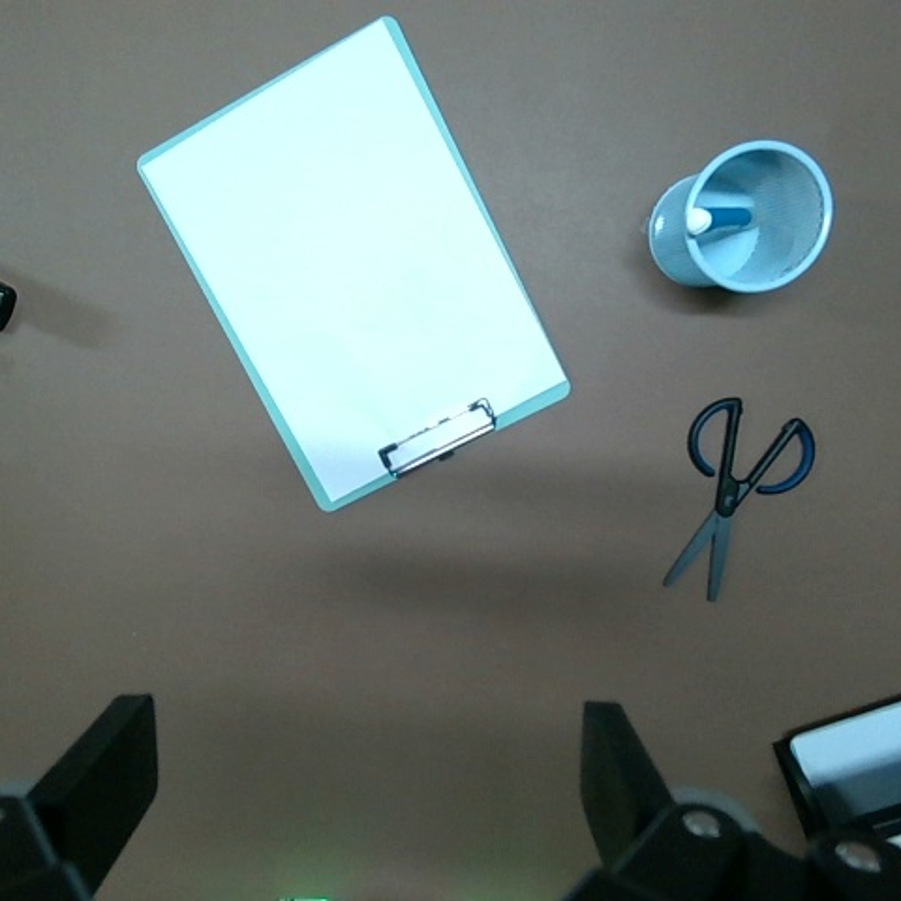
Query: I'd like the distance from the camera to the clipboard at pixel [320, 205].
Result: approx. 0.55 m
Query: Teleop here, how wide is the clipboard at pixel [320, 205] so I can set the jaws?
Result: approx. 0.22 m
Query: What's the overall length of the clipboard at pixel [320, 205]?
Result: approx. 0.31 m
